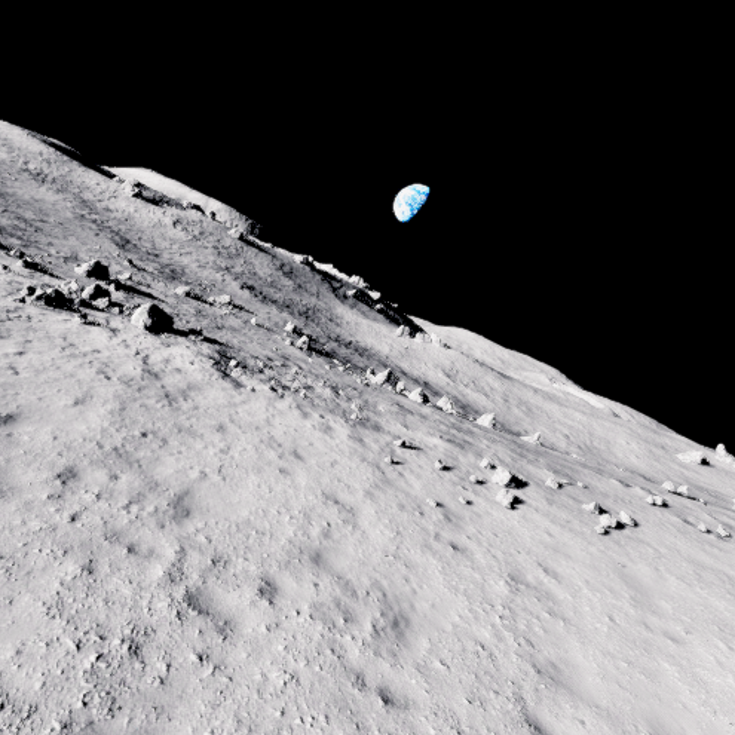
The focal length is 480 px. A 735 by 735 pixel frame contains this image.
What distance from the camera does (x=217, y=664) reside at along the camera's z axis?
5642mm

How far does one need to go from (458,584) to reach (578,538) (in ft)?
15.7

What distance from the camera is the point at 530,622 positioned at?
7894 millimetres

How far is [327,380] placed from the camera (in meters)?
23.7

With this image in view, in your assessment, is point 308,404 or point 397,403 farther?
point 397,403

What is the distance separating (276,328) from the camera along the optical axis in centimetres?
4823

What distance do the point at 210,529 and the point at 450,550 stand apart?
466 centimetres

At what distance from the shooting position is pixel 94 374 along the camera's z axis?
13179 millimetres

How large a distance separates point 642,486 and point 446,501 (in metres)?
10.7

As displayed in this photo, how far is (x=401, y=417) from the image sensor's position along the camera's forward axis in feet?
63.4

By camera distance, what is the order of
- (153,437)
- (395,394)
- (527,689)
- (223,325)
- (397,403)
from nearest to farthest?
(527,689), (153,437), (397,403), (395,394), (223,325)

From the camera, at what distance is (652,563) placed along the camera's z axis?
36.4ft

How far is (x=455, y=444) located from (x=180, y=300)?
30575 millimetres

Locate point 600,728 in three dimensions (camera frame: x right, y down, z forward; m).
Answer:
(3.16, 4.89, 6.16)

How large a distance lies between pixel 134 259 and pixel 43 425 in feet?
157

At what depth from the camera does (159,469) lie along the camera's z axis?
9432mm

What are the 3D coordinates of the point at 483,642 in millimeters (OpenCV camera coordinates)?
(1812, 4287, 7202)

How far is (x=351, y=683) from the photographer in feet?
19.2

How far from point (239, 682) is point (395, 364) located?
65492 millimetres

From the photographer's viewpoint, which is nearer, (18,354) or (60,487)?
(60,487)

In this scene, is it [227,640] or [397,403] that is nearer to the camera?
[227,640]

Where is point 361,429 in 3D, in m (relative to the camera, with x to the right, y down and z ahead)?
(-0.17, 2.11, 15.81)

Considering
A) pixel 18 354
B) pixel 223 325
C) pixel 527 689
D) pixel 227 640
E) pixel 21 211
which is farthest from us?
pixel 21 211
